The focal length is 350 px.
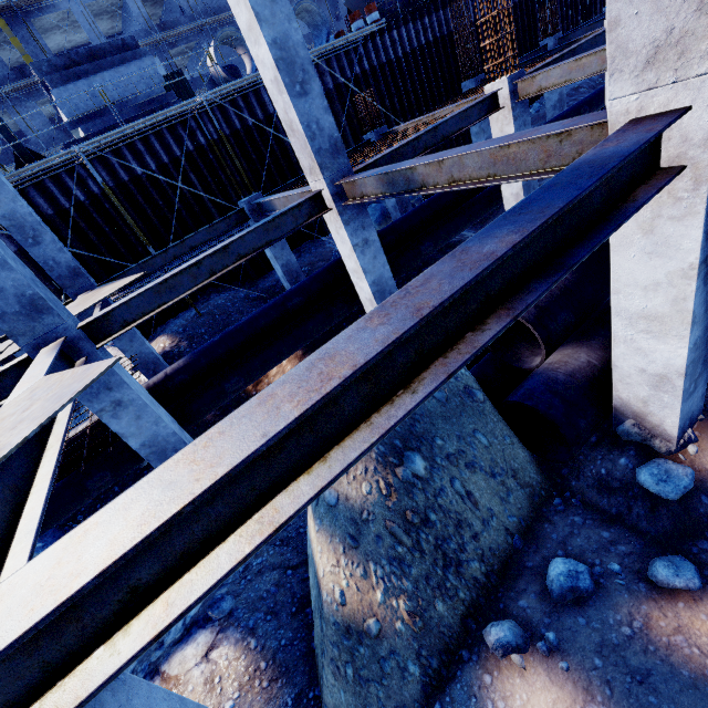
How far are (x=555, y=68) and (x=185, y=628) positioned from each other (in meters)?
11.7

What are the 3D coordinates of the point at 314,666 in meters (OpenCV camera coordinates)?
(-0.47, 3.73, 4.22)

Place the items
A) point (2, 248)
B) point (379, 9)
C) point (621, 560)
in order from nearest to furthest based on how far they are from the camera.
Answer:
1. point (621, 560)
2. point (2, 248)
3. point (379, 9)

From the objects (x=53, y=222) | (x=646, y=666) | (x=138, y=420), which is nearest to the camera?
(x=646, y=666)

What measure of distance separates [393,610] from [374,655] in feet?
1.55

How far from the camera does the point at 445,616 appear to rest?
3500 mm

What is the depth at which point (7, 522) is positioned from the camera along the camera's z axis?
210 cm

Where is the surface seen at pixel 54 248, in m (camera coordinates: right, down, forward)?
(-6.95, -2.46, 8.23)

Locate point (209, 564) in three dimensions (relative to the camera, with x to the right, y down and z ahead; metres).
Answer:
(-0.56, 0.82, 1.38)

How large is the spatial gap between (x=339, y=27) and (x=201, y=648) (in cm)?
4914

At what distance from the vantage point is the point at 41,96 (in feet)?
87.7

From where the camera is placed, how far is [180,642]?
4.85m

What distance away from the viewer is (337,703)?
351cm

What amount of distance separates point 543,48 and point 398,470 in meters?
19.5

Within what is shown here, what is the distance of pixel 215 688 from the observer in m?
4.22

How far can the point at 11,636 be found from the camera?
1012 millimetres

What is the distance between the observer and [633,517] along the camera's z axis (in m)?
3.84

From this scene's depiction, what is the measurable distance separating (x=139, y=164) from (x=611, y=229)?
14673mm

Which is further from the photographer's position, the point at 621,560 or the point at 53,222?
the point at 53,222

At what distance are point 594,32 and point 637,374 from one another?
12.0 m

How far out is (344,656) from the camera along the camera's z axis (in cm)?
336

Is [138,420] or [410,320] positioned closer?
[410,320]

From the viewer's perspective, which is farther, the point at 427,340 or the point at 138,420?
the point at 138,420
